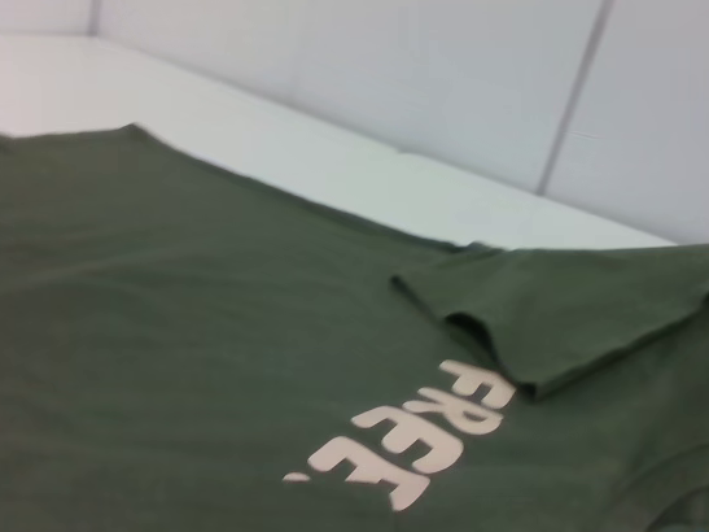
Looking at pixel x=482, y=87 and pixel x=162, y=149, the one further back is pixel x=482, y=87.
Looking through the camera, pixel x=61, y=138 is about 74.8 centimetres away.
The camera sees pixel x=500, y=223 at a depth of 80.8 centimetres.
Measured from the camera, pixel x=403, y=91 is 102.6 centimetres away.
